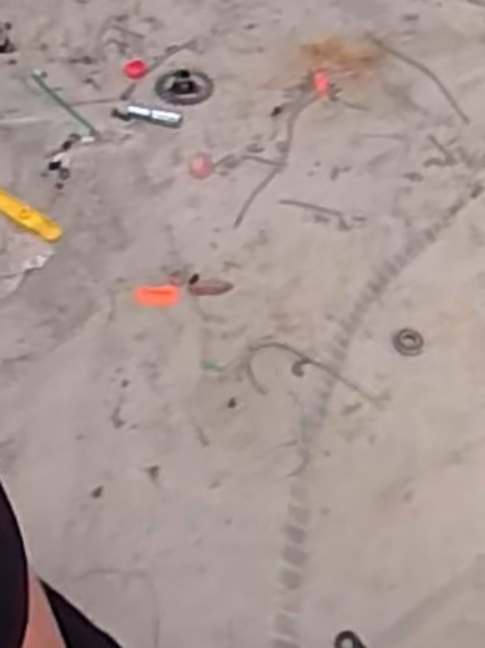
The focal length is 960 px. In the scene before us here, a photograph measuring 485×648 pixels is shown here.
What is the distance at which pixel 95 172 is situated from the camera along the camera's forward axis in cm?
127.2

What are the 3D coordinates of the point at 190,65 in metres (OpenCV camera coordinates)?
(-0.079, -0.388, 1.401)

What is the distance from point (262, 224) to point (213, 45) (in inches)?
14.22

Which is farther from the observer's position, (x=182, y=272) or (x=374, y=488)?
(x=182, y=272)

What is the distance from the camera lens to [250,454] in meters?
1.061

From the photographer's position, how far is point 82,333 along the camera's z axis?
113.7 centimetres

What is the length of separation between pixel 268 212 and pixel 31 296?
0.321m

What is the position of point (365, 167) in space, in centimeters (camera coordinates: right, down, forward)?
(16.8, -21.3, 129.2)

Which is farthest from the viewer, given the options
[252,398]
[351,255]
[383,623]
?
[351,255]

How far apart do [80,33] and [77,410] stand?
63.8 centimetres

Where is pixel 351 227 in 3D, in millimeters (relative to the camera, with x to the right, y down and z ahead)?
(140, -126, 1235)

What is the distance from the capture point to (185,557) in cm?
100.5

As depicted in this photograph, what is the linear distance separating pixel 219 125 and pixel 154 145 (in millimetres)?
100

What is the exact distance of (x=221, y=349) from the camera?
113.0cm

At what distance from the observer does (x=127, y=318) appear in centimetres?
114.9

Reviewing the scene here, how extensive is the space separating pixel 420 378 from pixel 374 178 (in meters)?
0.302

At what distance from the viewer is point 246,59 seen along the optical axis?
1409 mm

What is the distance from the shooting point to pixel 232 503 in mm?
1032

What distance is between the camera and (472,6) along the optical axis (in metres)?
1.514

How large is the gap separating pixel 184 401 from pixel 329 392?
163mm

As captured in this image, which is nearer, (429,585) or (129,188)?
(429,585)

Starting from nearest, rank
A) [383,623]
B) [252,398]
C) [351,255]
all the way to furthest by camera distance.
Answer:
1. [383,623]
2. [252,398]
3. [351,255]

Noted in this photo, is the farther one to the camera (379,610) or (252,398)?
(252,398)
